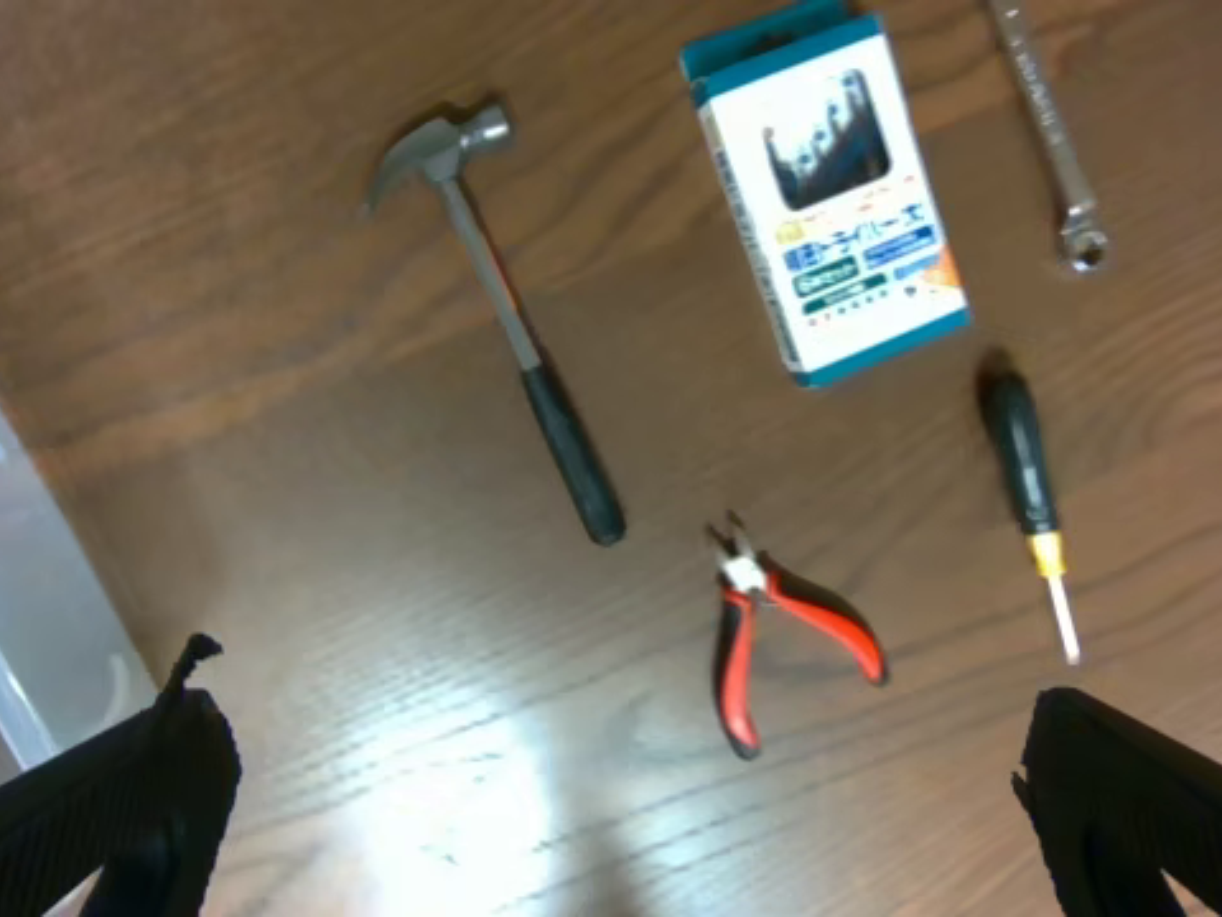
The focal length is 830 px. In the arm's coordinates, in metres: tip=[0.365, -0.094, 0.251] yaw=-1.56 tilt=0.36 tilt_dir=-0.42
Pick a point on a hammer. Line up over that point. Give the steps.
Hammer: pixel (439, 143)
Going straight down, the gripper lands at: (528, 474)
Error right in the image ≈ -0.035 m
Error up in the image ≈ 0.130 m
Image right, in the arm's axes = (cos(yaw), sin(yaw)) = (cos(-1.56), sin(-1.56)) = (0.011, -1.000)
Image up, in the arm's axes = (-sin(yaw), cos(yaw)) = (1.000, 0.011)
Move = error right × image right + error up × image up = -0.035 × (0.011, -1.000) + 0.130 × (1.000, 0.011) = (0.130, 0.036) m
New position = tip + move = (0.365, -0.094) + (0.130, 0.036) = (0.495, -0.058) m
Distance to move = √(0.130² + 0.036²) = 0.135 m
Lined up before the move (within 0.02 m)? 0.135 ≥ 0.02, so no
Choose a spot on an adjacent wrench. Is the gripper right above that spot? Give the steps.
Adjacent wrench: pixel (1083, 243)
Going straight down, the gripper lands at: (528, 474)
Error right in the image ≈ 0.248 m
Error up in the image ≈ 0.103 m
Image right, in the arm's axes = (cos(yaw), sin(yaw)) = (cos(-1.56), sin(-1.56)) = (0.011, -1.000)
Image up, in the arm's axes = (-sin(yaw), cos(yaw)) = (1.000, 0.011)
Move = error right × image right + error up × image up = 0.248 × (0.011, -1.000) + 0.103 × (1.000, 0.011) = (0.106, -0.247) m
New position = tip + move = (0.365, -0.094) + (0.106, -0.247) = (0.471, -0.341) m
Distance to move = √(0.106² + (-0.247)²) = 0.269 m
Lined up (within 0.02 m)? 0.269 ≥ 0.02, so no
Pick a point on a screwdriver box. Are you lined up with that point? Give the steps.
Screwdriver box: pixel (795, 80)
Going straight down, the gripper lands at: (528, 474)
Error right in the image ≈ 0.104 m
Error up in the image ≈ 0.159 m
Image right, in the arm's axes = (cos(yaw), sin(yaw)) = (cos(-1.56), sin(-1.56)) = (0.011, -1.000)
Image up, in the arm's axes = (-sin(yaw), cos(yaw)) = (1.000, 0.011)
Move = error right × image right + error up × image up = 0.104 × (0.011, -1.000) + 0.159 × (1.000, 0.011) = (0.160, -0.102) m
New position = tip + move = (0.365, -0.094) + (0.160, -0.102) = (0.525, -0.196) m
Distance to move = √(0.160² + (-0.102)²) = 0.190 m
Lined up (within 0.02 m)? 0.190 ≥ 0.02, so no
